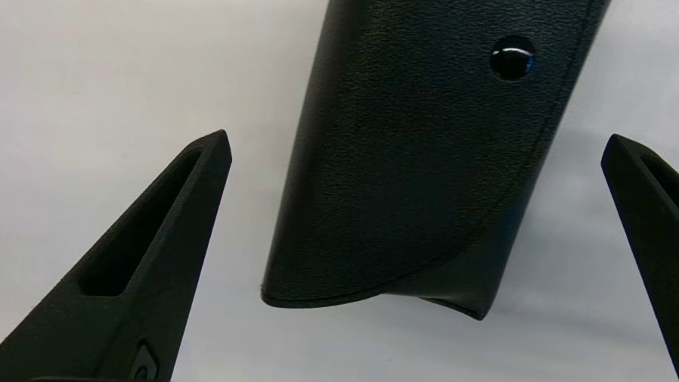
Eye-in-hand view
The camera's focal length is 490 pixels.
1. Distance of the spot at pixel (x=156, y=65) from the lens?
I'd say 0.193 meters.
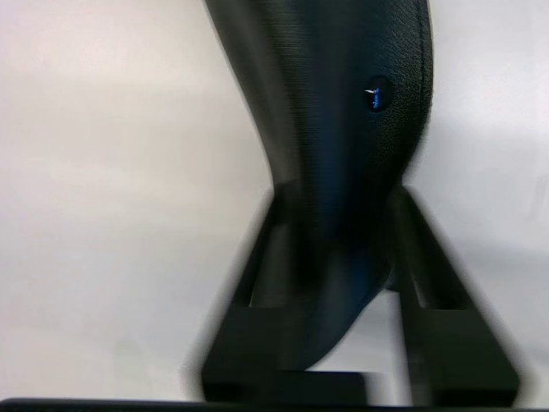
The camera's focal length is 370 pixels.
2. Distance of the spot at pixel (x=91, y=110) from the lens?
I'd say 0.203 meters.
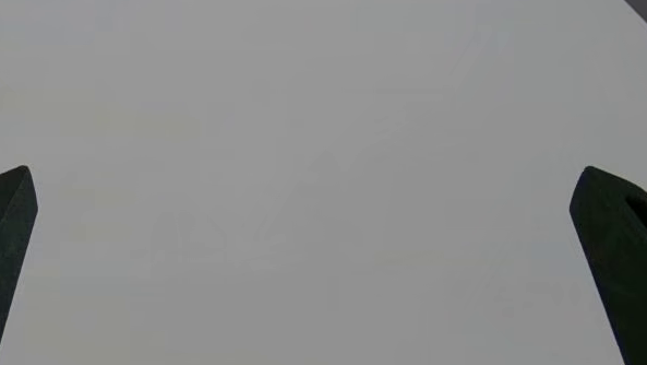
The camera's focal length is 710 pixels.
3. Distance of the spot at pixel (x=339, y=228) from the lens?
I'd say 0.291 meters.
